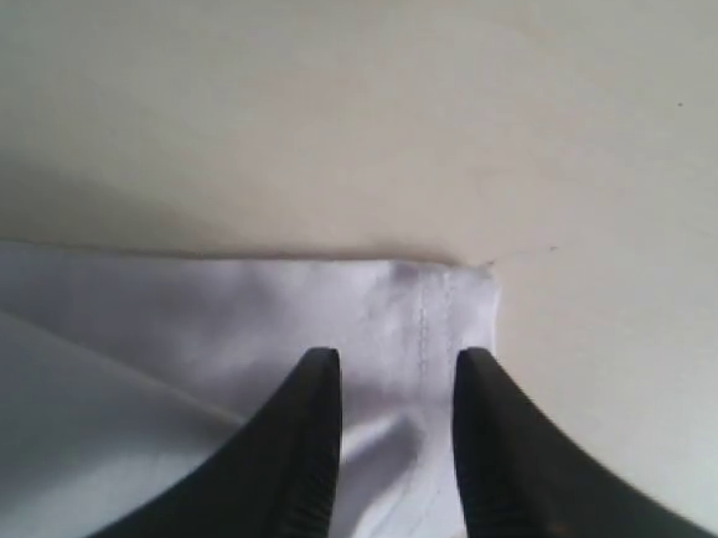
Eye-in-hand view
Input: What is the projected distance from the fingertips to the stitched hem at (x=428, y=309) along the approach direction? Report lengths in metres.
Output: 0.035 metres
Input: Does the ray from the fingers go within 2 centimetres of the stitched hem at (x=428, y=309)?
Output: Yep
